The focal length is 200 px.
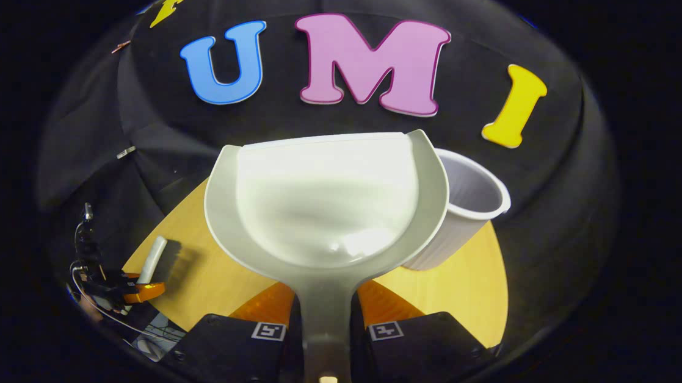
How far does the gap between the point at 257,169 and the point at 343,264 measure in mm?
118

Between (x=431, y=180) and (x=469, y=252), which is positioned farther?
(x=469, y=252)

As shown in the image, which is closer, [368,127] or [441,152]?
[441,152]

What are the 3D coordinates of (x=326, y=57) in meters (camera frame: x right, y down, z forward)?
(-0.024, -0.332, 0.331)

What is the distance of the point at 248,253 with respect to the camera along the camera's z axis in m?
0.117

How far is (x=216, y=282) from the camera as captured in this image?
34.7 cm

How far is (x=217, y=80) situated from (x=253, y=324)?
23.98 inches

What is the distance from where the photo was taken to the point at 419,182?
15.8cm

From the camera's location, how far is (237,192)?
15.5 centimetres

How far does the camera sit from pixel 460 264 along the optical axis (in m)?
0.398

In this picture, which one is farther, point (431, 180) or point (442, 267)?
point (442, 267)

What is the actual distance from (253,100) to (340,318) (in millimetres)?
558

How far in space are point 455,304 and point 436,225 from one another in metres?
0.383

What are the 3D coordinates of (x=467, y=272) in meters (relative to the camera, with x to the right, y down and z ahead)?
(0.323, 0.231, 0.376)

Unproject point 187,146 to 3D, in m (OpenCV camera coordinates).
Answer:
(-0.598, -0.204, 0.574)

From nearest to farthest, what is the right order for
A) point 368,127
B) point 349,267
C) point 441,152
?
point 349,267, point 441,152, point 368,127

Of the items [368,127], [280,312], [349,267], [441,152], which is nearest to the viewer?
[280,312]

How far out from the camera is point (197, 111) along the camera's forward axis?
0.459 meters

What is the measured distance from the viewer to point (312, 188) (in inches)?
6.27

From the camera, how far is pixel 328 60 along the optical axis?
0.338 meters

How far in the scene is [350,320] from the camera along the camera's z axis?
0.254 ft

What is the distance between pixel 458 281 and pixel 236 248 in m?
0.478

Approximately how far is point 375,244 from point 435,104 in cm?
41.6
